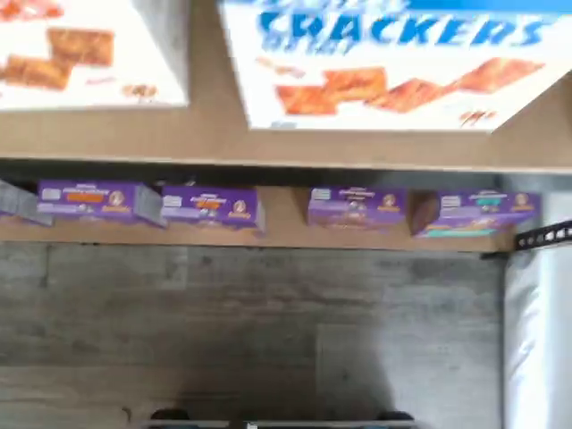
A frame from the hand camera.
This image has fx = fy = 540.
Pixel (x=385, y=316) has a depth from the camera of 100.3 cm.
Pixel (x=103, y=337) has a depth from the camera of 101.1 cm.
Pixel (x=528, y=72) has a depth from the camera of 22.6 cm.
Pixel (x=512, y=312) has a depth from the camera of 96.0 cm.
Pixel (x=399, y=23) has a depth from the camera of 18.8 cm.
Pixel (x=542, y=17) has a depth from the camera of 18.1 cm.
